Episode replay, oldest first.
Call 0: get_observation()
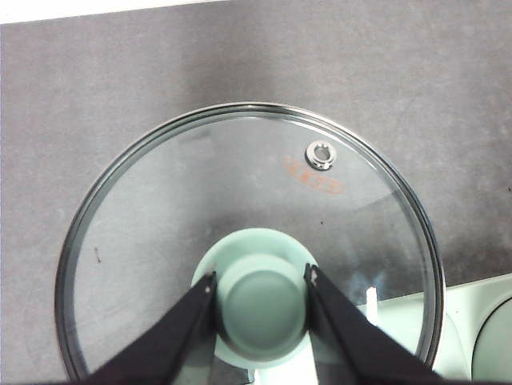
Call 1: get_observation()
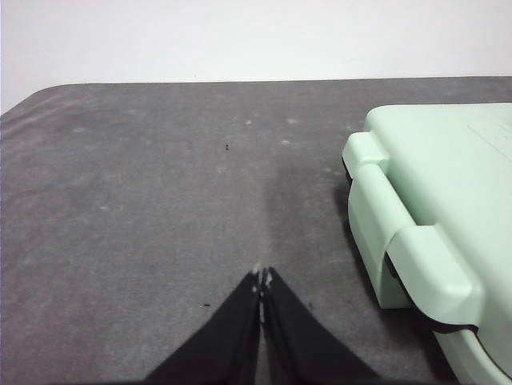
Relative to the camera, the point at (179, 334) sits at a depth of 235 millimeters.
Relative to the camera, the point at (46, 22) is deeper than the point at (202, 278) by 340 millimeters.
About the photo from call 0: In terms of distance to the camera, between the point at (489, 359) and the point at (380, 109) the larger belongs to the point at (380, 109).
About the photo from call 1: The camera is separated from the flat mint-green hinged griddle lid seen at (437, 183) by 223 millimeters.
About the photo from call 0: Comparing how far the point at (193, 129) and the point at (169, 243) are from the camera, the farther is the point at (169, 243).
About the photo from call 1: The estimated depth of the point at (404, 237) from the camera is 200 millimeters.
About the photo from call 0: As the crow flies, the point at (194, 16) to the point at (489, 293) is 434 millimeters.
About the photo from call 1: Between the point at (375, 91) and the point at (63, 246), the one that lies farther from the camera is the point at (375, 91).
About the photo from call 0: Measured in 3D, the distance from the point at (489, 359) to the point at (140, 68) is 444 millimeters.
